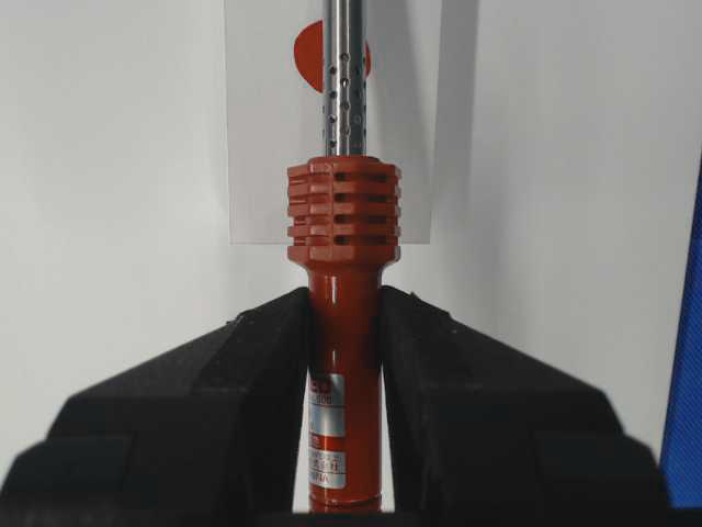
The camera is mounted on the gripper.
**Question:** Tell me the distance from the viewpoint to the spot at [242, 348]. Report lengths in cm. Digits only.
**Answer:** 10.6

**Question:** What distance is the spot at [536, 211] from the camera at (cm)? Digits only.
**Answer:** 21.9

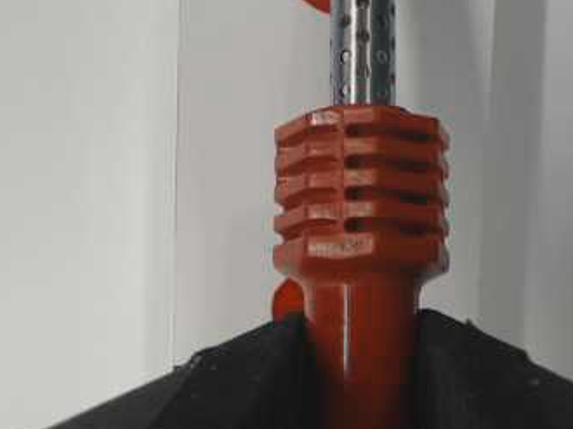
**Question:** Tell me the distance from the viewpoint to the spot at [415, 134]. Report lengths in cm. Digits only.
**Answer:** 15.5

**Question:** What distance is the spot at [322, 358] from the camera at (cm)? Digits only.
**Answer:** 15.2

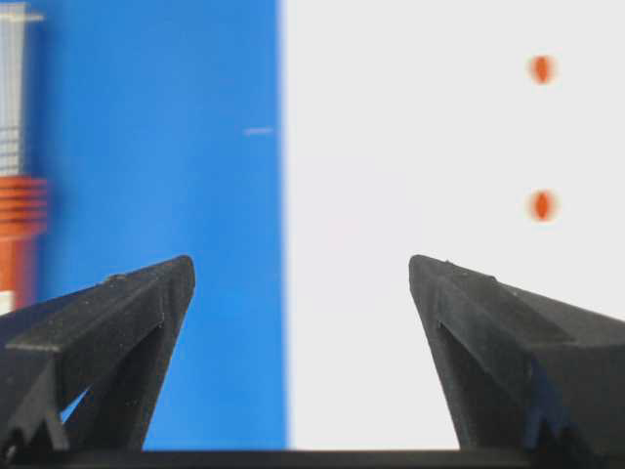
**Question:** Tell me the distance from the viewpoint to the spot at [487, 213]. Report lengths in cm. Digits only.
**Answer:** 29.9

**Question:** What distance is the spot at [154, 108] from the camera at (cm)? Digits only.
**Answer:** 28.6

